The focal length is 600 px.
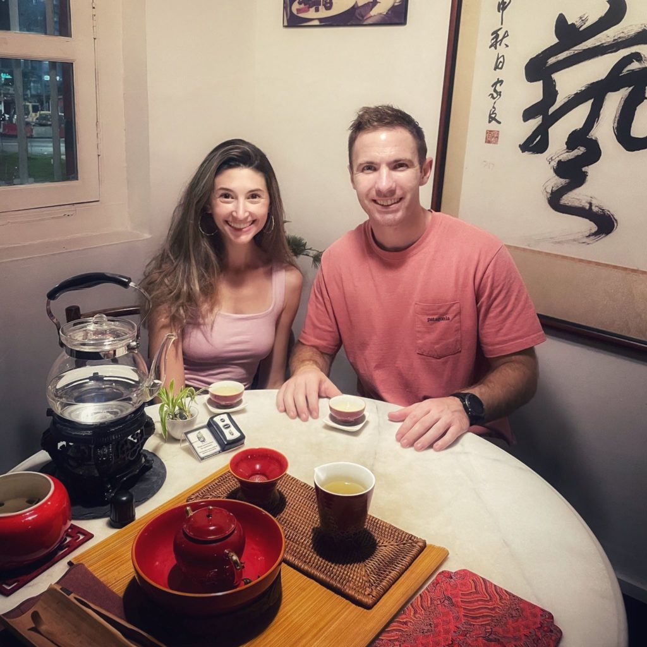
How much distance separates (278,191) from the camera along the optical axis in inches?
78.1

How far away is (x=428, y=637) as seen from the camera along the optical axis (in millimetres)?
842

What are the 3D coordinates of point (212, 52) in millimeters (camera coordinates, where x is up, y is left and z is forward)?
(1063, 434, 2342)

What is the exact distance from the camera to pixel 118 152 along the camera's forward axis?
2.26 meters

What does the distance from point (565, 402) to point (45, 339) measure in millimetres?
1759

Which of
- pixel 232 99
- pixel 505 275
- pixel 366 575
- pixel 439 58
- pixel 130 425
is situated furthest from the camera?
pixel 232 99

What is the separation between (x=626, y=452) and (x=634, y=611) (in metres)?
0.54

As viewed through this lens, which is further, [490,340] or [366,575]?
[490,340]

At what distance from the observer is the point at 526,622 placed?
2.87 feet

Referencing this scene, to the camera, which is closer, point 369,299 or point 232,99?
point 369,299

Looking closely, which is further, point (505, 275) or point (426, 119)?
point (426, 119)

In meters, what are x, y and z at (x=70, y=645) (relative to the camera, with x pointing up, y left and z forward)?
(-0.41, 0.32, 0.76)

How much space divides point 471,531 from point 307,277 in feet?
5.69

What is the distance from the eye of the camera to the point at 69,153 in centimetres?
217

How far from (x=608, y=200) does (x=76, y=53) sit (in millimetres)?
1815

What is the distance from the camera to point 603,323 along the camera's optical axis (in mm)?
1852

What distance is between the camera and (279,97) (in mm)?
2500

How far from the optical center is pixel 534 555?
3.36ft

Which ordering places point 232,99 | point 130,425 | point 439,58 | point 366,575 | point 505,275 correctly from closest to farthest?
1. point 366,575
2. point 130,425
3. point 505,275
4. point 439,58
5. point 232,99

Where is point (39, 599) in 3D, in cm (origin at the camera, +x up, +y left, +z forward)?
(-38, 39, 82)

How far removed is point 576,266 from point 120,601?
1.58 m

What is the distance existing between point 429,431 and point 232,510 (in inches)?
21.9

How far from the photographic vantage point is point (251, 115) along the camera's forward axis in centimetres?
259
